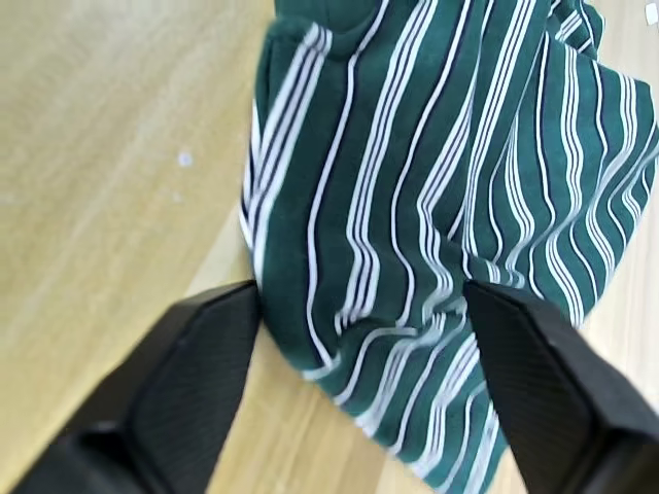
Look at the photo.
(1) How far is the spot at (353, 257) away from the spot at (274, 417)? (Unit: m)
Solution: Roughly 0.060 m
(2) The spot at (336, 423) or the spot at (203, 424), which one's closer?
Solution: The spot at (203, 424)
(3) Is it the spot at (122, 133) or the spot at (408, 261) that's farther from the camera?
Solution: The spot at (408, 261)
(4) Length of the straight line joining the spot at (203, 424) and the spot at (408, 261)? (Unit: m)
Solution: Roughly 0.080 m
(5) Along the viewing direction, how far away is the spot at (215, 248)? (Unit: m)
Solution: Roughly 0.096 m
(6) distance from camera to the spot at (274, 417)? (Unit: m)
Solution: Roughly 0.105 m
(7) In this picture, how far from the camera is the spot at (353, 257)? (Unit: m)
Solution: Roughly 0.106 m
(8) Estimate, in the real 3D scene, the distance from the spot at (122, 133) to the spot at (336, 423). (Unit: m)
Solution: Roughly 0.117 m
